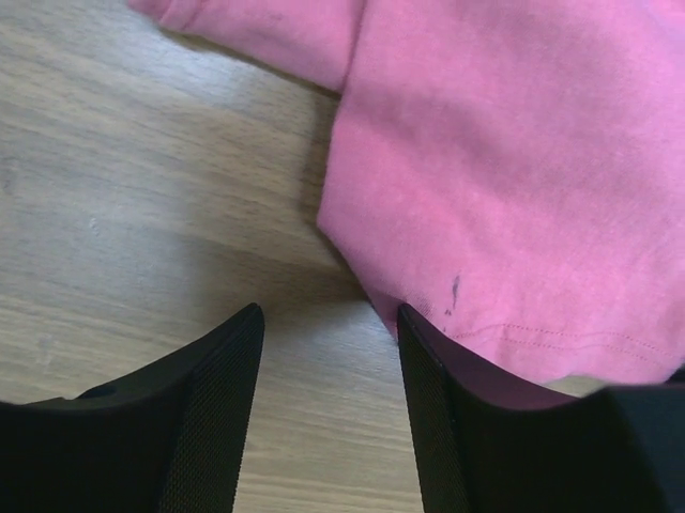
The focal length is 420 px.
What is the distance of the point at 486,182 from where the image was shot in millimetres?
139

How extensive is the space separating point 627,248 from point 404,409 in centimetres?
11.0

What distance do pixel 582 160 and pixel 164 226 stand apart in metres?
0.139

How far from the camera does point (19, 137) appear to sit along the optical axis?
0.396 ft

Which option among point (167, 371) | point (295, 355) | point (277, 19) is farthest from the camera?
point (295, 355)

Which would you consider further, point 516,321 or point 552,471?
point 516,321

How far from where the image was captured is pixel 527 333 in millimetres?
165

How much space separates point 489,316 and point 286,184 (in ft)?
0.297

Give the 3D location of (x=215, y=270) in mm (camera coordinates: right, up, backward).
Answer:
(-45, -3, -145)

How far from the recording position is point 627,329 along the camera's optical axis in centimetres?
17.6

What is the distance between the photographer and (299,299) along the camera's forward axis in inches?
6.10

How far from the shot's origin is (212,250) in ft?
0.469

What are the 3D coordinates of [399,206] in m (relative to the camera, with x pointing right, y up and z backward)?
(0.018, 0.018, -0.137)

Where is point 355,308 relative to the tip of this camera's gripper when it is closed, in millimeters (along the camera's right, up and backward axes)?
(10, -1, -11)

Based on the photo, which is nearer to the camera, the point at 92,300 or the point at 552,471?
the point at 552,471

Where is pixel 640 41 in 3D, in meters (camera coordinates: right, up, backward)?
(0.085, 0.064, -0.120)

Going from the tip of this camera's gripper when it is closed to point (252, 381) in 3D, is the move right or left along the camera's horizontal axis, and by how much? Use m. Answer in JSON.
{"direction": "left", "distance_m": 0.024}

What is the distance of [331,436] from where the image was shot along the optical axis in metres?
0.179

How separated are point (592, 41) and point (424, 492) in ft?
0.433

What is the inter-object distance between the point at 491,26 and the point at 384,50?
0.030 meters

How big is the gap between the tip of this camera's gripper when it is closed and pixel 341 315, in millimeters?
13

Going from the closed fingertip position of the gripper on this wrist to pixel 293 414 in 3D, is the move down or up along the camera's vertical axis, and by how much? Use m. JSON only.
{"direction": "down", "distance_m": 0.046}

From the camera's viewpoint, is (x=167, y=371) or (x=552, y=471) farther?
(x=167, y=371)

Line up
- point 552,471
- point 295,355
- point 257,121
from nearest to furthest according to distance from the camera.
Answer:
point 552,471 < point 257,121 < point 295,355

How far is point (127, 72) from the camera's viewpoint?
121mm

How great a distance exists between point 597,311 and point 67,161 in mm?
197

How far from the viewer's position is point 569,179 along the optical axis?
14.0 cm
